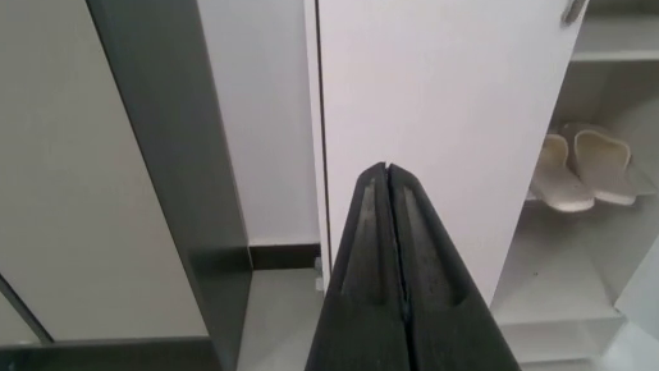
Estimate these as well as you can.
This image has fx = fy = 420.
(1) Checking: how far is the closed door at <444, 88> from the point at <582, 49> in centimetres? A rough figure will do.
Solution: 20 centimetres.
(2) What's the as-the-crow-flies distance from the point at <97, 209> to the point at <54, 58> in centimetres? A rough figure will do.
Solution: 19 centimetres.
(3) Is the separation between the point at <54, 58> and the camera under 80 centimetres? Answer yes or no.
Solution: Yes.
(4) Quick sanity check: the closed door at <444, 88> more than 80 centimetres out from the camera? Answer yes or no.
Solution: No.
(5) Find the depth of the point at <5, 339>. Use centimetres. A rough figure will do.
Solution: 68 centimetres.
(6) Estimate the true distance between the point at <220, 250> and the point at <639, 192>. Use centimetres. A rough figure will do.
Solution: 68 centimetres.
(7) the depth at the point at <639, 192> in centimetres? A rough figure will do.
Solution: 60 centimetres.
